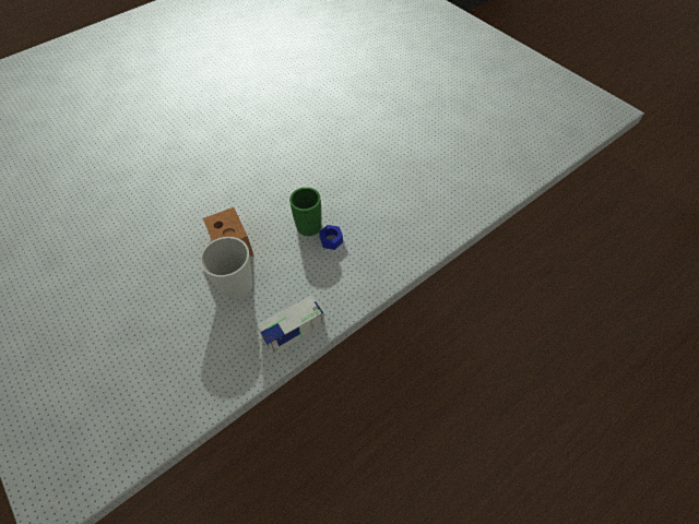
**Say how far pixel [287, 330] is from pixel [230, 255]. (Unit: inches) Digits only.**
6.8

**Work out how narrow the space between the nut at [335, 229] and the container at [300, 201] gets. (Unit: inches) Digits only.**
0.4

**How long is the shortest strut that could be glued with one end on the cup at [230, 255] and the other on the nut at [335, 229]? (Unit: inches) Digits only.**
5.3

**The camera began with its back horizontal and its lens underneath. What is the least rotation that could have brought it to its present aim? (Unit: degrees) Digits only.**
34

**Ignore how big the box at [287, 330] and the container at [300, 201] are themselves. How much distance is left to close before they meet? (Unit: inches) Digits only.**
5.8

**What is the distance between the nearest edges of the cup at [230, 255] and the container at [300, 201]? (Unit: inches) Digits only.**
4.3

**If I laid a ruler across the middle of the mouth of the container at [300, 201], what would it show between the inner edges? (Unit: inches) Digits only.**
1.8

